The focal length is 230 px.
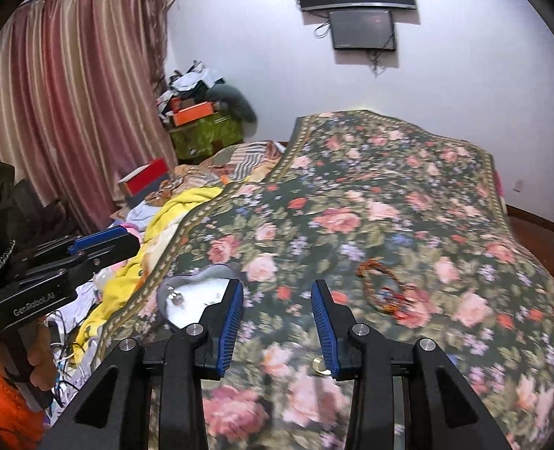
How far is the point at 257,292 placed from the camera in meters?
0.264

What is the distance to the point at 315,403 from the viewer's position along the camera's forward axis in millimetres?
155

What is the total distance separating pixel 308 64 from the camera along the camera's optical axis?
1258 millimetres

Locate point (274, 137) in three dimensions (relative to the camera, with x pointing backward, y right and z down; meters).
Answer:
(-1.771, -0.021, -0.719)

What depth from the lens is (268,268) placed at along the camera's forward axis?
28.7 cm

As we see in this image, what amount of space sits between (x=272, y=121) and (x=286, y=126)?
0.123m

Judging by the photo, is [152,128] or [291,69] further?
[152,128]

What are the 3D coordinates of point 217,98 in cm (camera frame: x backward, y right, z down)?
(-143.7, -43.1, -92.1)

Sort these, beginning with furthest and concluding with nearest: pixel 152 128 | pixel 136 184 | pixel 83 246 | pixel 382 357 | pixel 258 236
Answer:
pixel 152 128
pixel 136 184
pixel 258 236
pixel 83 246
pixel 382 357

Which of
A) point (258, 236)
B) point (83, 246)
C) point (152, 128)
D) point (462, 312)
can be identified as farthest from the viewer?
point (152, 128)

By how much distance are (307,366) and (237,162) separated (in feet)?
3.564

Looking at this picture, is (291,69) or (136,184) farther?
(291,69)

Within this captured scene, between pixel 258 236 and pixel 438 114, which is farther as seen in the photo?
pixel 438 114

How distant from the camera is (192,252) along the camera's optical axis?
1.104 ft

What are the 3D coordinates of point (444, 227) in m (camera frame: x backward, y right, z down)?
(-0.280, 0.256, 0.001)

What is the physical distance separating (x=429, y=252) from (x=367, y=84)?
1385 mm

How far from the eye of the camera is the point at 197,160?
1674 millimetres

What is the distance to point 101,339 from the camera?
9.85 inches

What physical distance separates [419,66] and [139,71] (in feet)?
6.658

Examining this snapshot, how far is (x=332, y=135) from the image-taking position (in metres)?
0.683

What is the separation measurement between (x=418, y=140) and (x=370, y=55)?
884mm

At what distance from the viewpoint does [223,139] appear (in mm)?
1627

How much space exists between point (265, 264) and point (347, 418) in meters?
0.207
